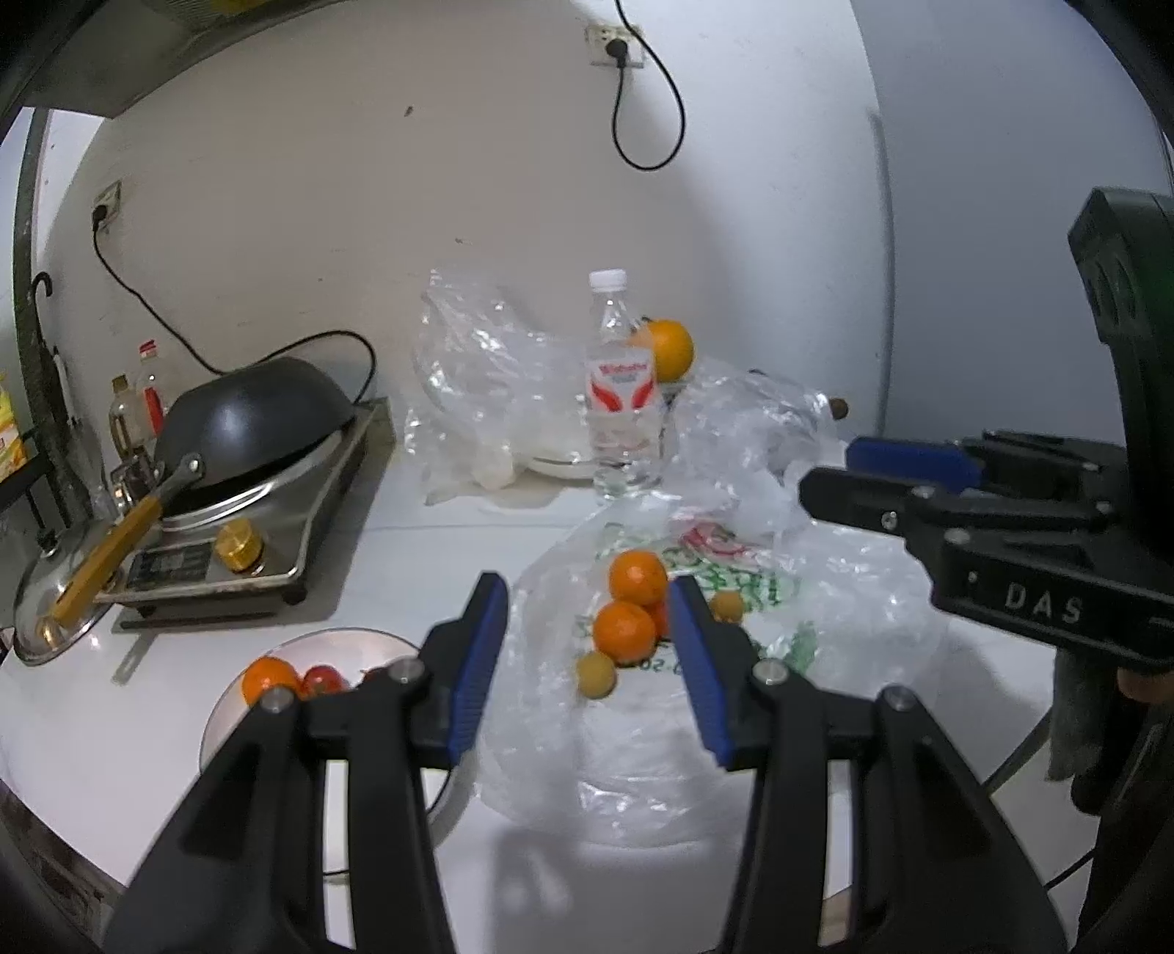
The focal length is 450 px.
Query: If this photo is mirrored horizontally, which side of the orange at pixel (625, 630) will the red tomato at pixel (320, 680) be on, left or right?
Result: Right
Query: After img = np.flipud(img), which side of the red tomato at pixel (320, 680) is the orange at pixel (625, 630) on, right or left?
Result: Right
